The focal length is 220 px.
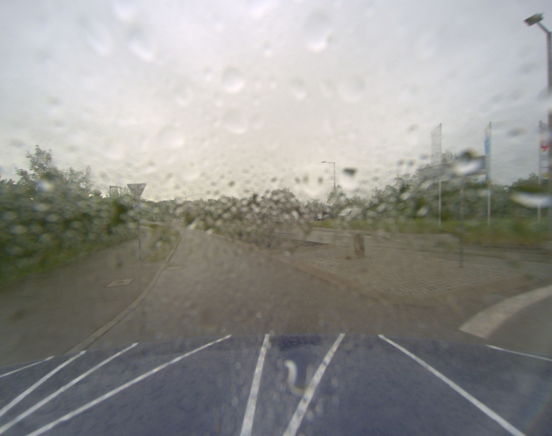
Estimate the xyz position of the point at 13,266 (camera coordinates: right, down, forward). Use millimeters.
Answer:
(-9587, 1765, 7686)

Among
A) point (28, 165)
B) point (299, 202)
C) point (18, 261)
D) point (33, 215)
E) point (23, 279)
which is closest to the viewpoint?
point (23, 279)

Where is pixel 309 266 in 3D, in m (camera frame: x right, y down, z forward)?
(1.06, 1.54, 7.07)

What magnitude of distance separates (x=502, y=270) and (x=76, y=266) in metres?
15.2

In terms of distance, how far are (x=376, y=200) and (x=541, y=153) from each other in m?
29.9

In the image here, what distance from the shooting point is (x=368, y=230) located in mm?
21396

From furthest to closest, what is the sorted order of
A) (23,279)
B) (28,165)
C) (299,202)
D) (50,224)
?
(299,202) → (28,165) → (50,224) → (23,279)

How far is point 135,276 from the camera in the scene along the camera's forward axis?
23.2ft

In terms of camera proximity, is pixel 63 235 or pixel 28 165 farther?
pixel 28 165

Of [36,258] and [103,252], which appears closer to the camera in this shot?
[36,258]

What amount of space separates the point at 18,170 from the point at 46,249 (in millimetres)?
10889

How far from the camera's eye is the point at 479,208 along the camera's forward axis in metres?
28.6

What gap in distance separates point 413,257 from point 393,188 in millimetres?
60359

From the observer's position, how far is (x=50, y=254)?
393 inches

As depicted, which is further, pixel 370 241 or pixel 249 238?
pixel 249 238

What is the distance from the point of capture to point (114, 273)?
7.62m

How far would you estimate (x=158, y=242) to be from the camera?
17.3 meters

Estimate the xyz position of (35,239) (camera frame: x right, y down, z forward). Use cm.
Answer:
(-1077, 99, 949)

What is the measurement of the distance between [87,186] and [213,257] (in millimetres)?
16159

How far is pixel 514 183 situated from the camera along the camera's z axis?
40790 millimetres

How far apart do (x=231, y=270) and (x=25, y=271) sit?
766 centimetres

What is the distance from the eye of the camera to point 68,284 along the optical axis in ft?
21.5

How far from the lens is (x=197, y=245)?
15.7m
